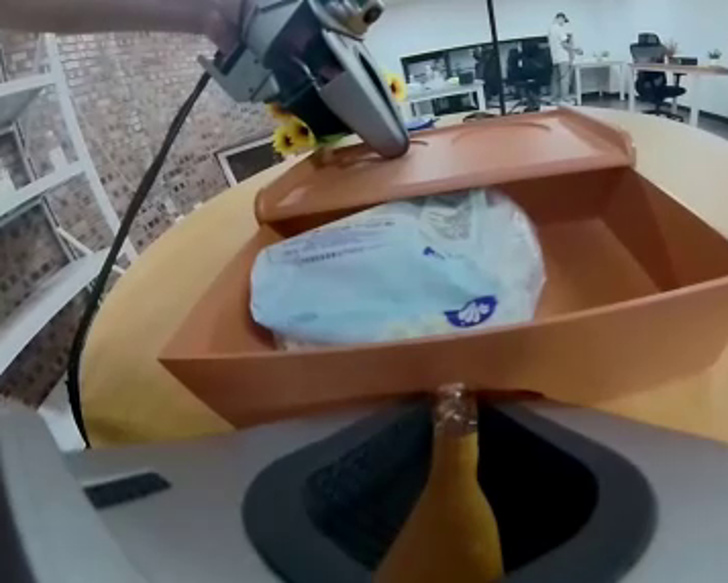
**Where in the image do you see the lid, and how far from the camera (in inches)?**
column 453, row 155, 7 inches

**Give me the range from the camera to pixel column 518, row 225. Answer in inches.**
It's about 5 inches away.

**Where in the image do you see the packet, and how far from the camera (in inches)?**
column 394, row 268, 5 inches

